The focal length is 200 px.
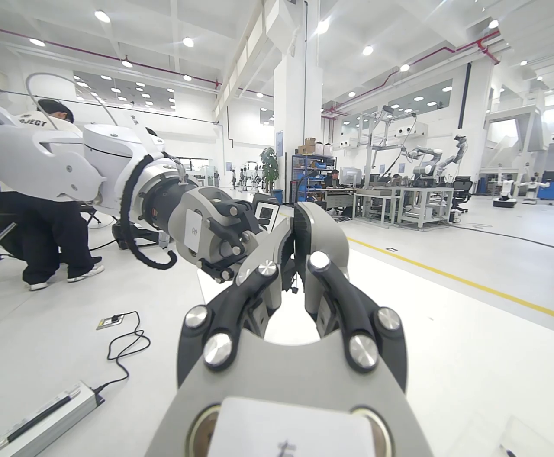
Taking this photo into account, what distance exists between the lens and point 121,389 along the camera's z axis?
86.1 centimetres

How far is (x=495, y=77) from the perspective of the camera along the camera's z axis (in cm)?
553.9

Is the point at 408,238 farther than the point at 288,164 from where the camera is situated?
No

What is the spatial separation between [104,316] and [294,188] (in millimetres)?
4286

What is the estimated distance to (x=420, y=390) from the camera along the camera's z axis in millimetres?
279

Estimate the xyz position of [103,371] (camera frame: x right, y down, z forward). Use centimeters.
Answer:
(-93.7, 77.5, 94.6)

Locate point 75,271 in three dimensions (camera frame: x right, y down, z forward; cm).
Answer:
(-213.3, 56.0, 188.2)

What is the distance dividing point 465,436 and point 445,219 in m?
4.649

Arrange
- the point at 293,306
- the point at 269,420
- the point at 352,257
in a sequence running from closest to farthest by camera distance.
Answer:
the point at 269,420, the point at 293,306, the point at 352,257

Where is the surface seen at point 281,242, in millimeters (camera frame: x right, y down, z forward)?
(-7, 15, 104)

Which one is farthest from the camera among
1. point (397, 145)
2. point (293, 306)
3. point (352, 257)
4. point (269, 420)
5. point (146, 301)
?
point (397, 145)

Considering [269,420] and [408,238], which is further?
[408,238]

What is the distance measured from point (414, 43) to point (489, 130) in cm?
338.2

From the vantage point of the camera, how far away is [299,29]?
15.107 feet

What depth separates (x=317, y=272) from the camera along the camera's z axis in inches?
3.23

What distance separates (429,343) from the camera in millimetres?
357

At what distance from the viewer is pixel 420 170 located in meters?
3.557

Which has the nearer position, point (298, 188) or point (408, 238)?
point (408, 238)

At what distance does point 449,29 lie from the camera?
4.703 m

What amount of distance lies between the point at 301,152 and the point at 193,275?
3.906 meters

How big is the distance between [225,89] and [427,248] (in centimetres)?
797.5

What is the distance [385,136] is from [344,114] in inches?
130.63

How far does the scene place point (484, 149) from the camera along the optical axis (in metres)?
5.689
